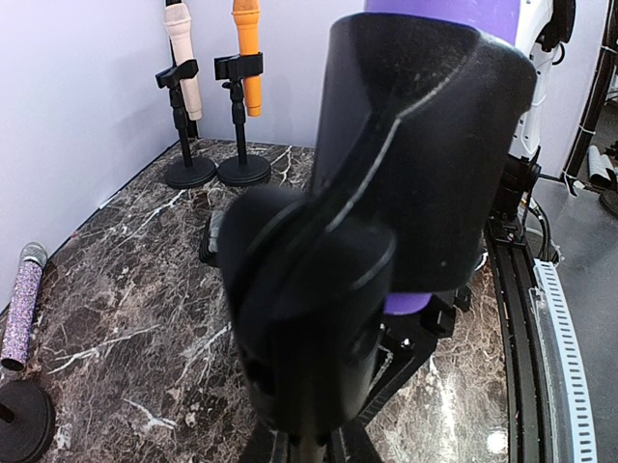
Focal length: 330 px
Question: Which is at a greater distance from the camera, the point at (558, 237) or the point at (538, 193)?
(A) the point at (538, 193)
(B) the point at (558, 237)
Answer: A

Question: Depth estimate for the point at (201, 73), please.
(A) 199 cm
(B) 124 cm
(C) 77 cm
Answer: C

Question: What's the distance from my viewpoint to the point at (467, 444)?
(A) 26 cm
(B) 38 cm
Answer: A

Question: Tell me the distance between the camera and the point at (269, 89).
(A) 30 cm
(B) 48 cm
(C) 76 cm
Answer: C

